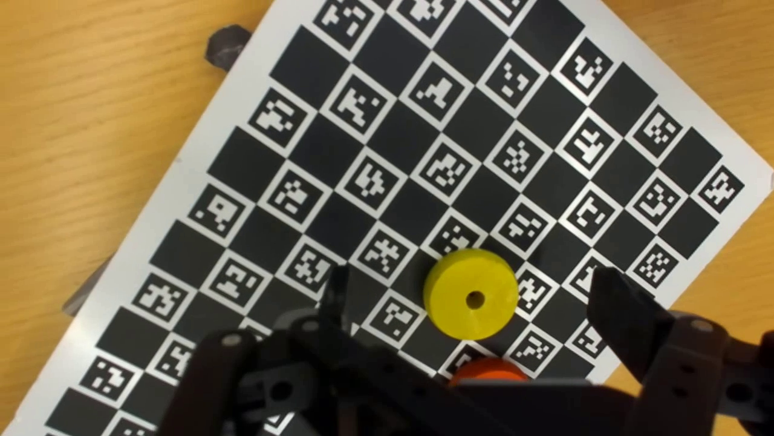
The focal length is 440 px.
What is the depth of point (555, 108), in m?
0.165
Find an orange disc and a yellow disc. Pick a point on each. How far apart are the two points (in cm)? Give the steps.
Orange disc: pixel (490, 368), depth ≈ 18.1 cm
Yellow disc: pixel (471, 288), depth ≈ 16.9 cm
Offset in the image plane ≈ 3.6 cm
Depth offset = 18.1 - 16.9 = 1.2 cm
Straight-line distance = √(offset in the image plane² + depth offset²) = √(3.6² + 1.2²) = 3.8 cm
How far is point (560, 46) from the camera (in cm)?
15.9
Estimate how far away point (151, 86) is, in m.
0.166
